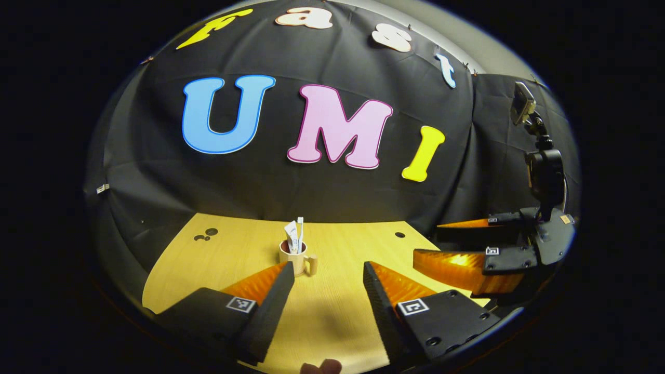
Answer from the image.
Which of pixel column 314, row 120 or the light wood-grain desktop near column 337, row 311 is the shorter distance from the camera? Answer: the light wood-grain desktop near column 337, row 311
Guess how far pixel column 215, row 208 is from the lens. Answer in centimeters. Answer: 58.3 centimeters
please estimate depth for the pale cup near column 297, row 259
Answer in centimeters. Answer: 40.5 centimeters
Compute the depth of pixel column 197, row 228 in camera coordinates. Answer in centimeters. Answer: 48.3 centimeters
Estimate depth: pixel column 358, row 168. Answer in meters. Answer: 0.640 meters
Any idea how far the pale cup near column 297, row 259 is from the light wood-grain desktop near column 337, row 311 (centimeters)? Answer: 19.8 centimeters
